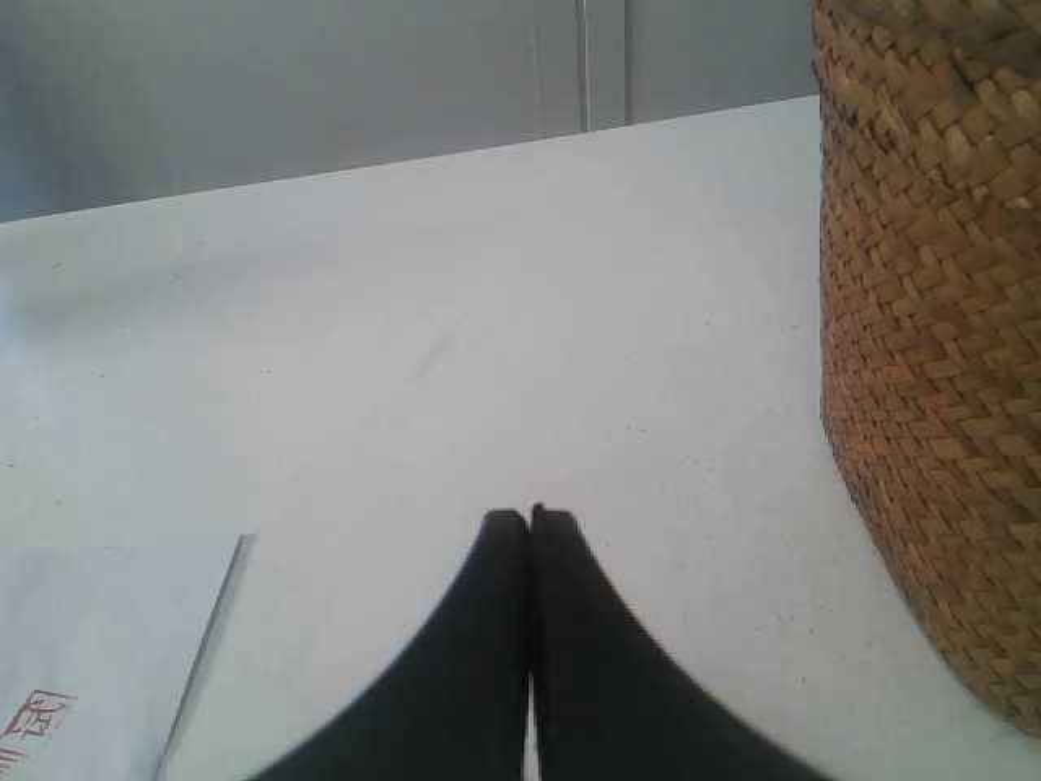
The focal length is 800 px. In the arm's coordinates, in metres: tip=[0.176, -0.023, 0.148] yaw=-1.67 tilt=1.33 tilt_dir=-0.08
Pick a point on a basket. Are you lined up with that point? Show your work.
Basket: pixel (963, 448)
Where the gripper would land if lowered straight down: below the image
Offset right in the image ≈ 0.116 m
Offset up in the image ≈ 0.085 m
Image right, in the arm's axes = (cos(yaw), sin(yaw)) = (cos(-1.67), sin(-1.67)) = (-0.099, -0.995)
Image up, in the arm's axes = (-sin(yaw), cos(yaw)) = (0.995, -0.099)
Move = offset right · image right + offset up · image up = 0.116 · (-0.099, -0.995) + 0.085 · (0.995, -0.099) = (0.073, -0.124) m
Goal = tip + move = (0.176, -0.023) + (0.073, -0.124) = (0.249, -0.147) m
Distance to move = √(0.073² + (-0.124)²) = 0.144 m
Lined up (within 0.02 m)? 0.144 ≥ 0.02, so no
